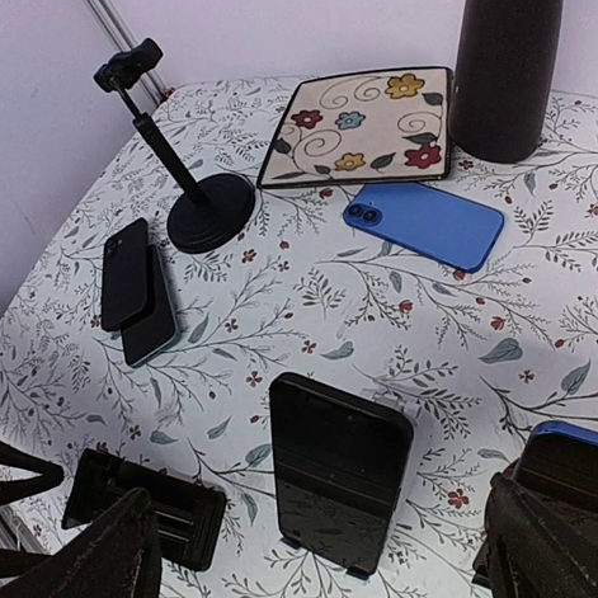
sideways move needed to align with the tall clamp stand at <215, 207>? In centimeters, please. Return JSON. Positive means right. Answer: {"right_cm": -11.3}
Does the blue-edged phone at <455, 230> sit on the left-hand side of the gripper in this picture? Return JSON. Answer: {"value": false}
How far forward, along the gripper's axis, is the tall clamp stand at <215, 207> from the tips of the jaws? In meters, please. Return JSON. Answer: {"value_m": 0.406}
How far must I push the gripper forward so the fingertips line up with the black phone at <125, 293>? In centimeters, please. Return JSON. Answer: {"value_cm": 34.4}
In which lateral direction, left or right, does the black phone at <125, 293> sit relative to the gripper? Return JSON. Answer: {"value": "left"}
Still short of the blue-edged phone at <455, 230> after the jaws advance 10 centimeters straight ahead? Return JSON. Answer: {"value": true}
